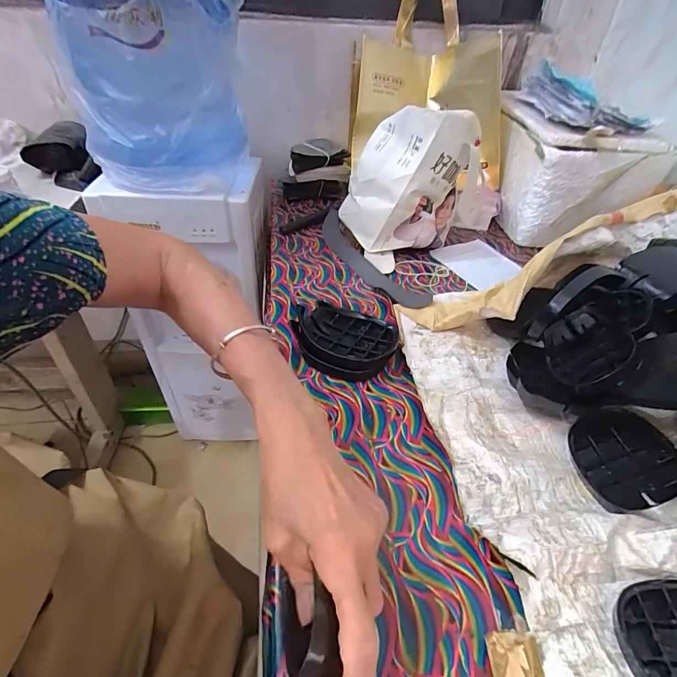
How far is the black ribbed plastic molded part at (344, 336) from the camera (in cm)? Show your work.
Endpoints: (290, 321), (394, 354)
Physical size ≈ 14.4 cm
Size in the image = sqrt((394 - 290)^2 + (354 - 321)^2) = 109 px
Focal length ≈ 380 px
Depth = focal length * physical size / size in the image = 380 * 14.4 / 109 = 50.2 cm
